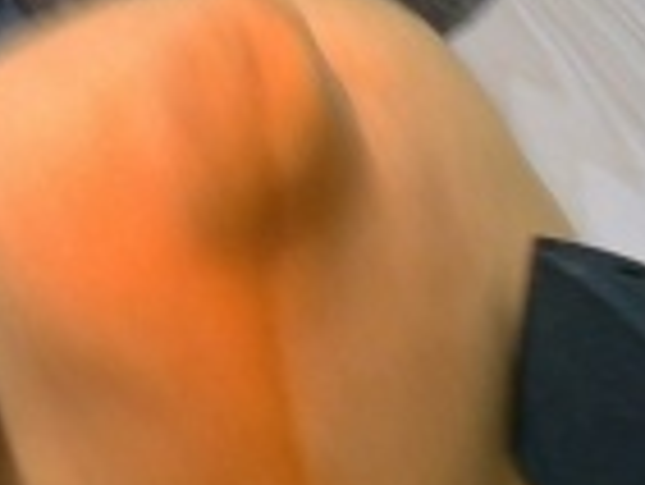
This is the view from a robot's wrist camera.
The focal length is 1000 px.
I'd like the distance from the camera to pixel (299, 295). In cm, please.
9.3 cm

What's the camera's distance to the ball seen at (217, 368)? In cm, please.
9.0 cm

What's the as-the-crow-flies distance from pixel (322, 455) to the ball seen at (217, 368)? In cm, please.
1.3 cm

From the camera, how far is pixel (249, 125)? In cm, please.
8.8 cm

